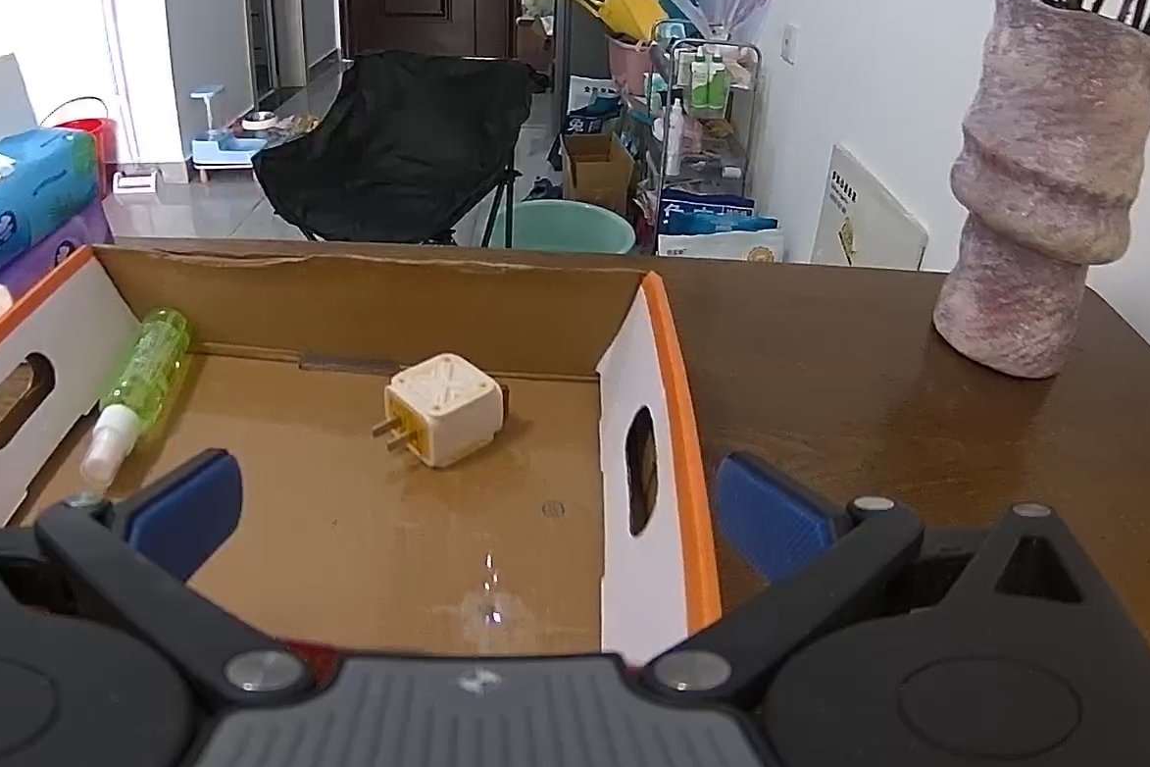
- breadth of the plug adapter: 5.4 centimetres.
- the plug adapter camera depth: 32.7 centimetres.
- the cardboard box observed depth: 31.0 centimetres.
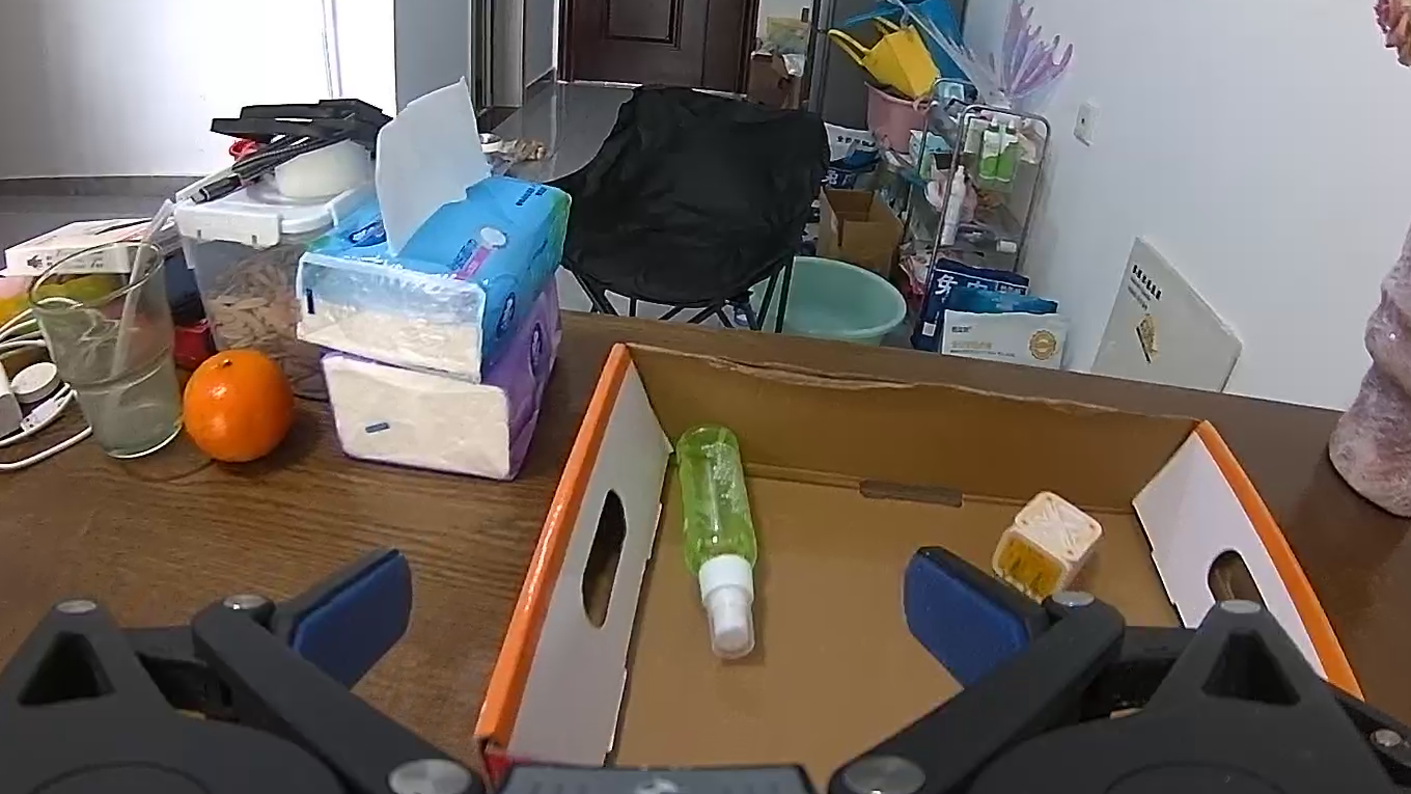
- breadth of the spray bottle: 3.2 centimetres.
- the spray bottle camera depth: 34.0 centimetres.
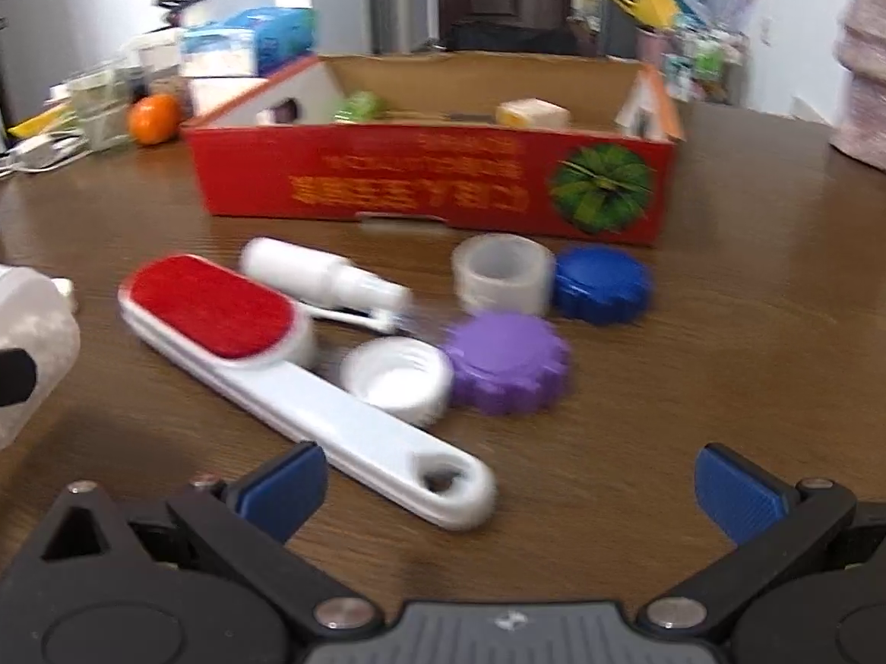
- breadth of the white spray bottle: 3.2 centimetres.
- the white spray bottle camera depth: 26.9 centimetres.
